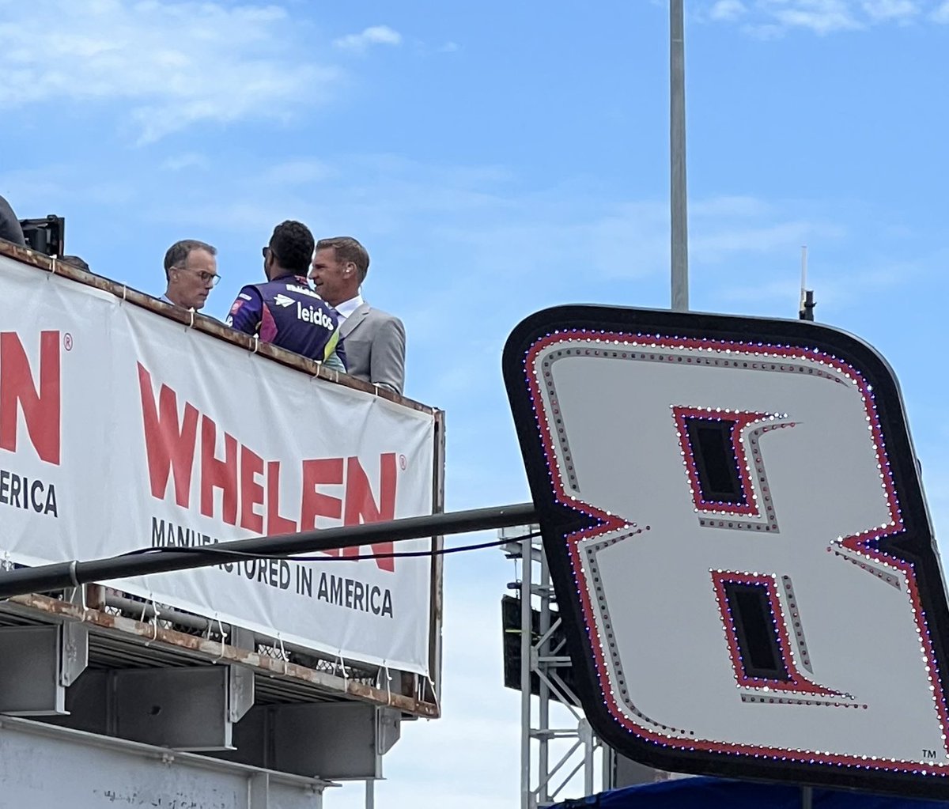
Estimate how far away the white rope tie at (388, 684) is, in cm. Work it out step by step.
Edges: (387, 667), (389, 705)
True size ≈ 21.6 cm
Size in pixels = √((389 − 387)² + (705 − 667)²) = 38 px
Focal length ≈ 2410 px
Distance = focal length × true size ÷ size in pixels = 2410 × 21.6 ÷ 38 = 1369.9 cm
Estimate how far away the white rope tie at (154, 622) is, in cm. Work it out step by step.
Edges: (147, 599), (160, 642)
True size ≈ 21.6 cm
Size in pixels = √((160 − 147)² + (642 − 599)²) = 45 px
Distance = focal length × true size ÷ size in pixels = 2410 × 21.6 ÷ 45 = 1156.8 cm
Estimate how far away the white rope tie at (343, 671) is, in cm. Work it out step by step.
Edges: (338, 654), (346, 693)
True size ≈ 21.8 cm
Size in pixels = √((346 − 338)² + (693 − 654)²) = 40 px
Distance = focal length × true size ÷ size in pixels = 2410 × 21.8 ÷ 40 = 1313.5 cm
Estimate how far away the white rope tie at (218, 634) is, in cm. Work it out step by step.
Edges: (219, 621), (212, 663)
True size ≈ 21.8 cm
Size in pixels = √((219 − 212)² + (663 − 621)²) = 43 px
Distance = focal length × true size ÷ size in pixels = 2410 × 21.8 ÷ 43 = 1221.8 cm
